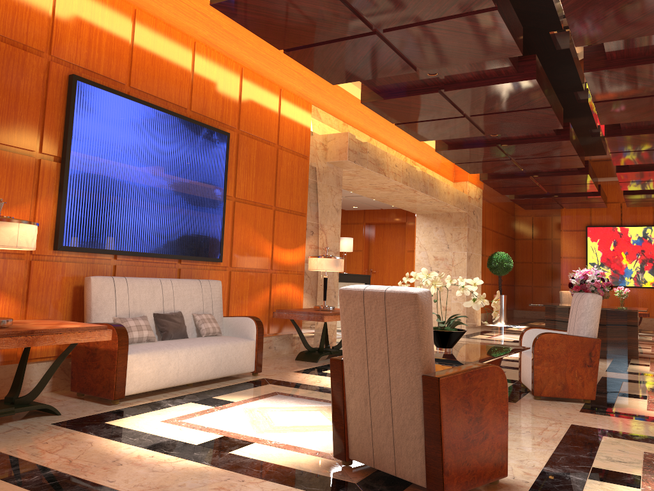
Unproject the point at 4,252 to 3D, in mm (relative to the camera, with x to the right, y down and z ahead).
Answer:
(-2392, 217, 4193)

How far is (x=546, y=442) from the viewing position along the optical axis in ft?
12.0

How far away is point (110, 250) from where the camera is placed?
4943 millimetres

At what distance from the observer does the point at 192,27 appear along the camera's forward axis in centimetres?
599

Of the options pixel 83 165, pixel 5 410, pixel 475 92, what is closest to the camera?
pixel 5 410

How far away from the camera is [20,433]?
11.0ft

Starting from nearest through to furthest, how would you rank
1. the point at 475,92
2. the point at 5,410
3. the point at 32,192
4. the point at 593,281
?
the point at 5,410, the point at 32,192, the point at 475,92, the point at 593,281

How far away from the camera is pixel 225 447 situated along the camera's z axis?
3.25 metres

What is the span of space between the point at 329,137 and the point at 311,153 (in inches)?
20.8

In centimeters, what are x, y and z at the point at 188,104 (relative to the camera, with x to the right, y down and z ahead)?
(-145, -124, 592)

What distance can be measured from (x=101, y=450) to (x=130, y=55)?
358cm

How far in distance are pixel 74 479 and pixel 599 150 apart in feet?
42.3

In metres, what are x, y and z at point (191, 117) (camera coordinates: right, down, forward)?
(-1.41, -1.10, 5.93)

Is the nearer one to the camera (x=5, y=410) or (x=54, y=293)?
(x=5, y=410)

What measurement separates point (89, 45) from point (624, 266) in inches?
606

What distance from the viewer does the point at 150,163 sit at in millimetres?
5358

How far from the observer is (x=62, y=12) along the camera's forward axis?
4.64 meters

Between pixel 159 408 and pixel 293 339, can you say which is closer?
pixel 159 408

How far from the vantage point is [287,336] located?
24.5 feet

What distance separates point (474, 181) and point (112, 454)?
12.2 meters

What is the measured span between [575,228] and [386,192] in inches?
332

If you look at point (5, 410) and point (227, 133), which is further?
point (227, 133)

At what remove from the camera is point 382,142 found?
1015cm
